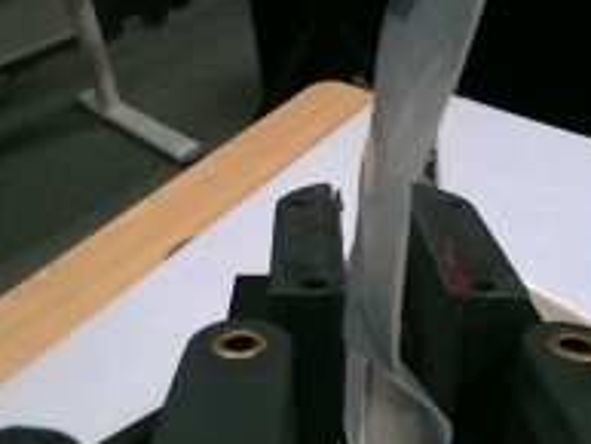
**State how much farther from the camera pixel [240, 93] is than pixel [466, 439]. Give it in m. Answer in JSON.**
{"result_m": 1.86}

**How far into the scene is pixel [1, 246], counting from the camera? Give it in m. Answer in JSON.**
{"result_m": 1.49}

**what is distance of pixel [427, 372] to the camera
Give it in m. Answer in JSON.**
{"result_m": 0.09}

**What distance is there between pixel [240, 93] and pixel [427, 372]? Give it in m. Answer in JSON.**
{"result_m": 1.90}

